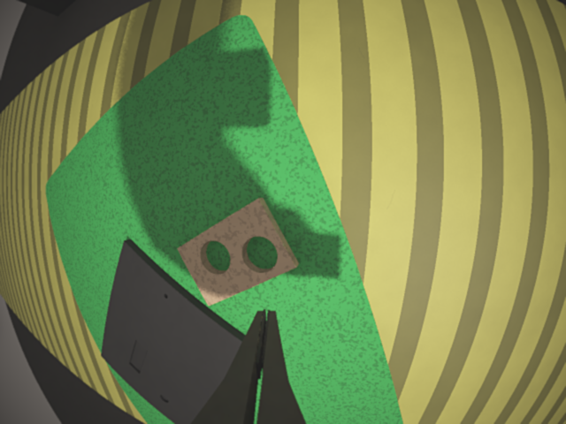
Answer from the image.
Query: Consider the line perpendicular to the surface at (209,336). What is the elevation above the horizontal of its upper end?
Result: 90 degrees
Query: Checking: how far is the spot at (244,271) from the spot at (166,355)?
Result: 0.13 m
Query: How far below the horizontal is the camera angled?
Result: 74 degrees
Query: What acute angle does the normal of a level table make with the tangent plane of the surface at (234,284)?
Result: 90 degrees
